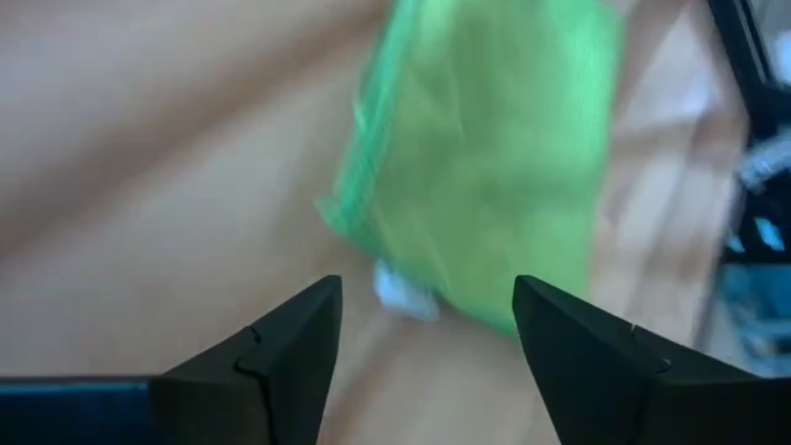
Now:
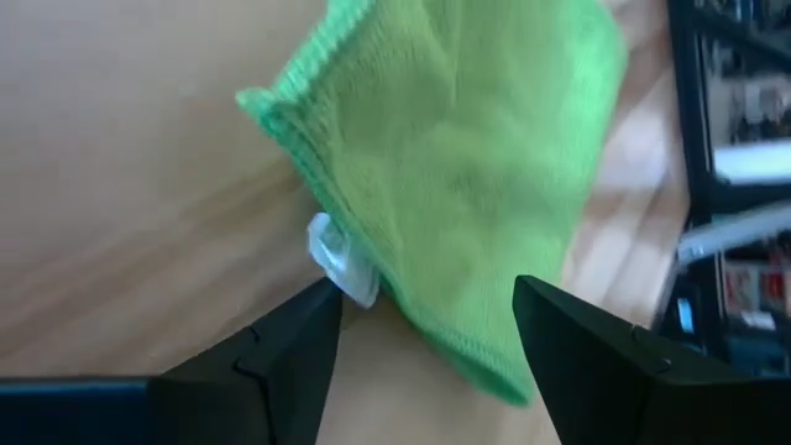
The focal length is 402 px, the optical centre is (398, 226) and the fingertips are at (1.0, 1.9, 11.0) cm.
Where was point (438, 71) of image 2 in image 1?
[444, 131]
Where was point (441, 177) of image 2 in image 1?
[467, 197]
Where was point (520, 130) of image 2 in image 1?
[527, 133]
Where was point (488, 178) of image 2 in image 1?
[506, 183]
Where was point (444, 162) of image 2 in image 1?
[466, 186]
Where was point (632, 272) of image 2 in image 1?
[686, 203]
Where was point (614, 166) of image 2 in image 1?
[644, 109]
